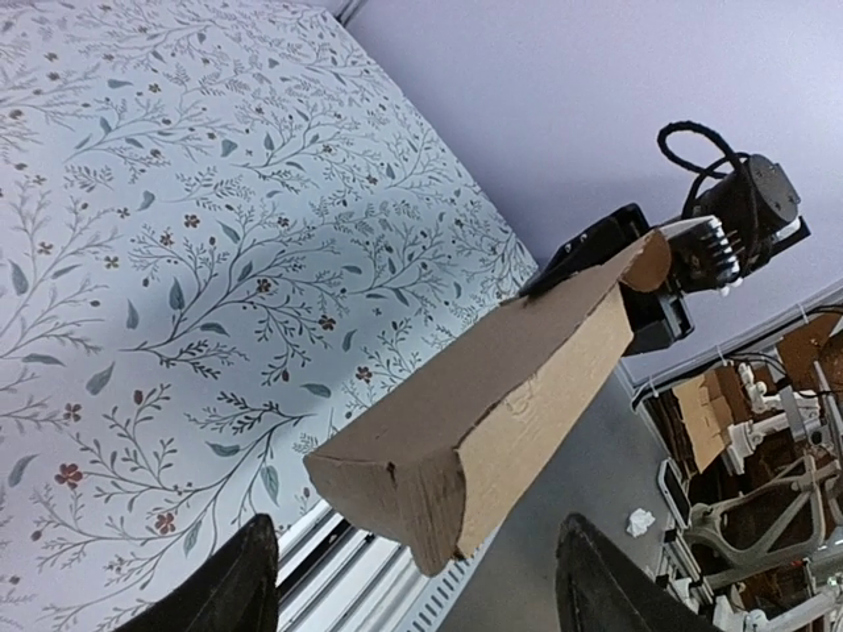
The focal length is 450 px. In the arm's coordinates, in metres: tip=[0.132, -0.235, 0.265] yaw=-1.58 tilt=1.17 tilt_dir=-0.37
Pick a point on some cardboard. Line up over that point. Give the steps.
Cardboard: pixel (431, 468)
Spot straight below the gripper: (182, 546)
Error right in the picture: about 0.037 m
Error up in the picture: about 0.032 m
Picture right, in the arm's axes = (cos(yaw), sin(yaw)) = (cos(-1.58), sin(-1.58)) = (-0.009, -1.000)
Picture up, in the arm's axes = (-sin(yaw), cos(yaw)) = (1.000, -0.009)
Move = error right * picture right + error up * picture up = 0.037 * (-0.009, -1.000) + 0.032 * (1.000, -0.009) = (0.032, -0.037) m
Target = tip + move = (0.132, -0.235) + (0.032, -0.037) = (0.164, -0.272) m
Distance to move = sqrt(0.032^2 + (-0.037)^2) = 0.049 m
Lined up before the move (within 0.02 m)? 0.049 >= 0.02, so no
